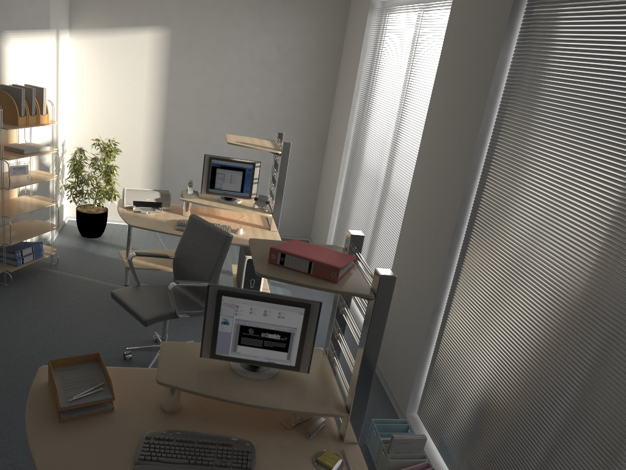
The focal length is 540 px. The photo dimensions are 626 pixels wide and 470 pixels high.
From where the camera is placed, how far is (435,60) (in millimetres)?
4304

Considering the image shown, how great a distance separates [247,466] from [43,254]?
12.3ft

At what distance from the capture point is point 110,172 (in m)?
5.92

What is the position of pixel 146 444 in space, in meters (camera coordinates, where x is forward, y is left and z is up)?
(2.21, 0.68, -0.85)

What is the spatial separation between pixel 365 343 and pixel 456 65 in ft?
6.99

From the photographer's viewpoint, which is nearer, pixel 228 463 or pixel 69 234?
pixel 228 463

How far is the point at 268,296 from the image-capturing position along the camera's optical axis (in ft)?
7.98

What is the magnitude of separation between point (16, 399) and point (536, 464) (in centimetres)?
305

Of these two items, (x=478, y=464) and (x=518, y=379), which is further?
(x=478, y=464)

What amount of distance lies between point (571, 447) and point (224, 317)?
1620 millimetres

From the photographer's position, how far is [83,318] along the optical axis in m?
4.44

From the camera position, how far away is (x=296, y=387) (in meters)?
2.51

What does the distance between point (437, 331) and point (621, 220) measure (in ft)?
5.47

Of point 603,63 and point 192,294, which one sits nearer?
point 603,63

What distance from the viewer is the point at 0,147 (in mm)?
4355

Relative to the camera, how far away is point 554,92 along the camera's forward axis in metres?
2.66

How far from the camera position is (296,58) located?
20.7ft

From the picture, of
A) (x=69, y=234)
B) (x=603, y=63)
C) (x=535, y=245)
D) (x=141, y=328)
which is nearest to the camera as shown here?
(x=603, y=63)

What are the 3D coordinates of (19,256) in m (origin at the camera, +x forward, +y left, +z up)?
(4.82, 2.61, -0.19)

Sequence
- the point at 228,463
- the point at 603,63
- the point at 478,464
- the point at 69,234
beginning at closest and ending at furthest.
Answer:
the point at 228,463 → the point at 603,63 → the point at 478,464 → the point at 69,234

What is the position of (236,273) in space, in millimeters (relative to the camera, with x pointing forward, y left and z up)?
(5428, 768, -389)

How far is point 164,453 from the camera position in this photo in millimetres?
2175

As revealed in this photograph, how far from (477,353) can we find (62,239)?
15.2ft
